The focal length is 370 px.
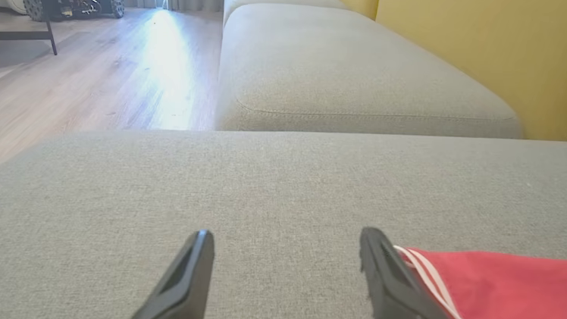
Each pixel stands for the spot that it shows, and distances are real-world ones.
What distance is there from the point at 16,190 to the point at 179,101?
4.337 feet

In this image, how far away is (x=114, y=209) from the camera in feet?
0.97

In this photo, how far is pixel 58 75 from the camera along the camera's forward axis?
68.60 inches

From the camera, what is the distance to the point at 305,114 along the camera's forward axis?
0.63 m

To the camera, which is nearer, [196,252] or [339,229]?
[196,252]

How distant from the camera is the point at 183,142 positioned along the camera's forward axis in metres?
0.42

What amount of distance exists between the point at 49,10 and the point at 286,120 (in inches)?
116.03

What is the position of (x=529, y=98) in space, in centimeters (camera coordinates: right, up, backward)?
(48.0, 11.8, -73.2)

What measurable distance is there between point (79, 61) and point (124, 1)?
1.76 metres

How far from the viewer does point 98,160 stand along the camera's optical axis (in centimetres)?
37.1

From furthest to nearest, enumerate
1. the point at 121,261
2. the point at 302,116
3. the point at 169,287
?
1. the point at 302,116
2. the point at 121,261
3. the point at 169,287

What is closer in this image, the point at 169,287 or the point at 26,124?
the point at 169,287

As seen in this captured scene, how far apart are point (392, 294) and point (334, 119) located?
1.849ft

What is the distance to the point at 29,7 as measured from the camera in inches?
109.35

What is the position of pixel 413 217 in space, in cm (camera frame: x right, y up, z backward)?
(10.5, -4.7, -29.6)

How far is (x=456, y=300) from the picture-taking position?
0.19 meters

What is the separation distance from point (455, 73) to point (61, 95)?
1.46m

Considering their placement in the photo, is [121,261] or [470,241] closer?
[121,261]

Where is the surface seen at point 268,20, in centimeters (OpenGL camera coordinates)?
(-4.4, 41.4, -117.5)

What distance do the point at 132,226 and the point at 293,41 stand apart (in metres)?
0.75

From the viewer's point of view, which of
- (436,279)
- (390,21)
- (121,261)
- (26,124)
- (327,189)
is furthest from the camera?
(390,21)

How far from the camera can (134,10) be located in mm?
3382

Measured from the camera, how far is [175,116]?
57.31 inches
